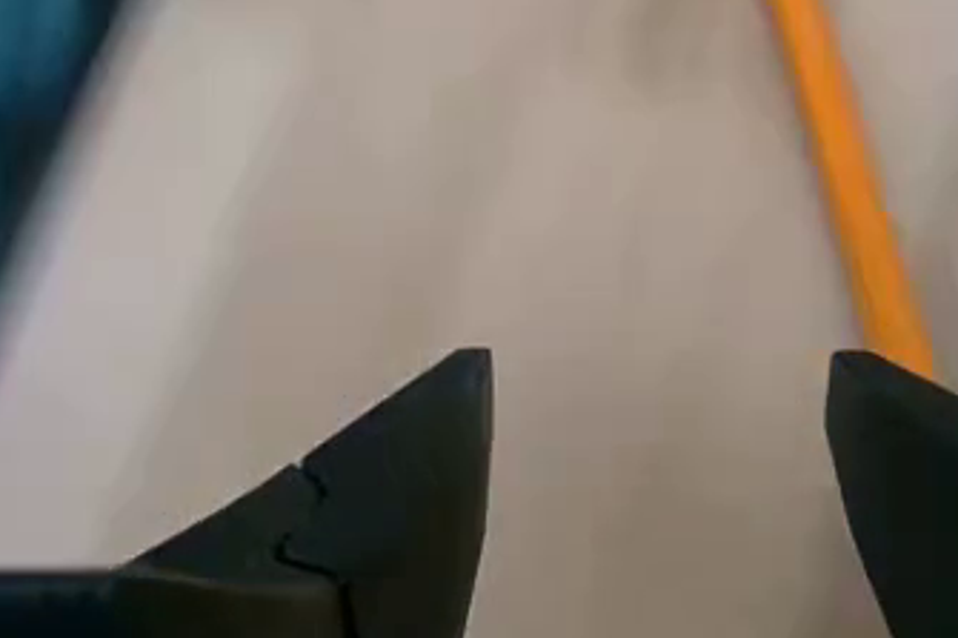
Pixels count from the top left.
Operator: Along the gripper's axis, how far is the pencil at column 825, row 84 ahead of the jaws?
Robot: 1.8 in.
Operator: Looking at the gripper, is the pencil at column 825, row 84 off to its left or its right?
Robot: Right.
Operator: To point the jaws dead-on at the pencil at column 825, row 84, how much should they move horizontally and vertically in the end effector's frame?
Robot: Right by 1.1 in and up by 1.0 in.
